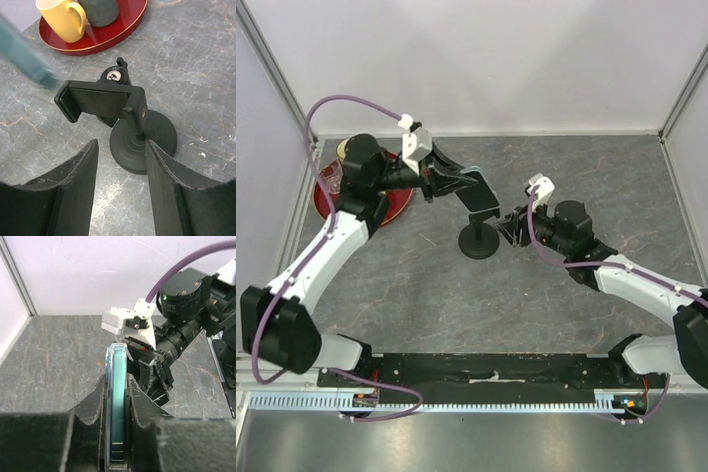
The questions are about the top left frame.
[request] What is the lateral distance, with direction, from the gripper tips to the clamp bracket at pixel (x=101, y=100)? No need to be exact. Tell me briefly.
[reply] Just about 17 mm left.
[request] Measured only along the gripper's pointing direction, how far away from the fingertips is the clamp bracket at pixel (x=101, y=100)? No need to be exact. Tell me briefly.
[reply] The clamp bracket at pixel (x=101, y=100): 33 mm.
